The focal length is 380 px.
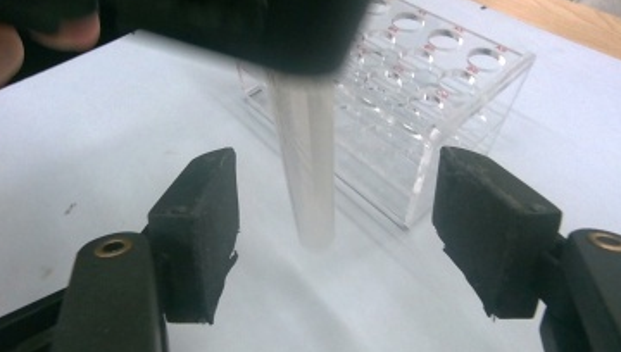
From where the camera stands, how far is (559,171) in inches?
8.86

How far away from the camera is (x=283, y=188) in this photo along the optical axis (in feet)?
0.743

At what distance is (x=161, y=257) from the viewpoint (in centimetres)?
7.4

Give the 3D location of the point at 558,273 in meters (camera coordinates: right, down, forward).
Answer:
(0.048, 0.019, 0.072)

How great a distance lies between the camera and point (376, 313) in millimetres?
180

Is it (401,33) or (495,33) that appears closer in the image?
(401,33)

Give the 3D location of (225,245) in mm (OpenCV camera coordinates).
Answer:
(-21, 17, 91)

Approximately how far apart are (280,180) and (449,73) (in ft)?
0.369

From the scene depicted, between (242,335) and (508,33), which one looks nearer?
(242,335)

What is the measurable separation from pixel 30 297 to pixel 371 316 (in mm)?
175

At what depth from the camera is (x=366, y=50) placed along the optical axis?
0.191 m

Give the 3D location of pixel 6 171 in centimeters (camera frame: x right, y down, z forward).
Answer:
(-20.0, -0.3, 24.4)

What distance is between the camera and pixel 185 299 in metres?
0.076

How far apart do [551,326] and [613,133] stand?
23.2 cm

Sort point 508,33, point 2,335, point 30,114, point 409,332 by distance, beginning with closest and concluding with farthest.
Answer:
point 2,335 < point 409,332 < point 30,114 < point 508,33

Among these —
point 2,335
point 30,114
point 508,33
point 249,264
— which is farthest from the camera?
point 508,33

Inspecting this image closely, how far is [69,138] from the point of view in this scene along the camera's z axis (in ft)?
0.855

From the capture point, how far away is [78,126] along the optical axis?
26.7 centimetres

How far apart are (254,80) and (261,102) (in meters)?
0.021

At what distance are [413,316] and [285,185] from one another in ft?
0.335

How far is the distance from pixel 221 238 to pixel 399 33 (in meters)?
0.158

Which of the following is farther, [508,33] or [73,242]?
[508,33]

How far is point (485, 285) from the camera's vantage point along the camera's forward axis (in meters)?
0.085
